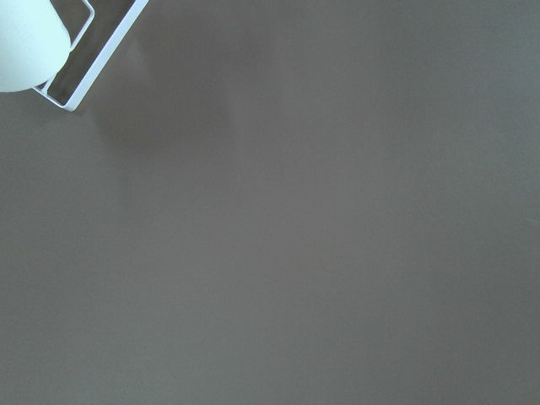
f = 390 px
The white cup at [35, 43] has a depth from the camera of 24 cm.
